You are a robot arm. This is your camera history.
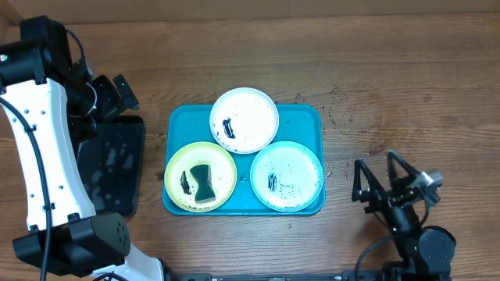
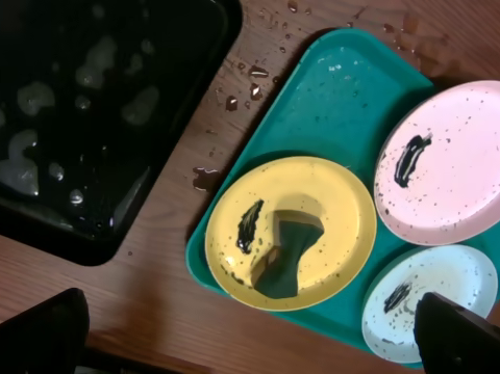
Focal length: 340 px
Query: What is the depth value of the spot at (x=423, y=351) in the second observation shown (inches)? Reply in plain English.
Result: It's 3.6 inches away.
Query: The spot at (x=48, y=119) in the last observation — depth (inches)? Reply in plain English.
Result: The camera is 11.6 inches from the spot at (x=48, y=119) in the last observation.
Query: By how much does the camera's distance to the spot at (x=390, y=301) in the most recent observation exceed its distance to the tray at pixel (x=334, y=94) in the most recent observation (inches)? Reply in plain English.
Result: I'd say 4.2 inches.
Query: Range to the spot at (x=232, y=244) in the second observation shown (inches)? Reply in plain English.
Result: Roughly 14.5 inches from the viewpoint.
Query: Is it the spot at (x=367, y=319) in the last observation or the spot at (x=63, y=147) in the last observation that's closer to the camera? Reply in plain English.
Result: The spot at (x=63, y=147) in the last observation is nearer.
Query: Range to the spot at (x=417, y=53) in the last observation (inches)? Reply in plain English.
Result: Maybe 13.0 inches.
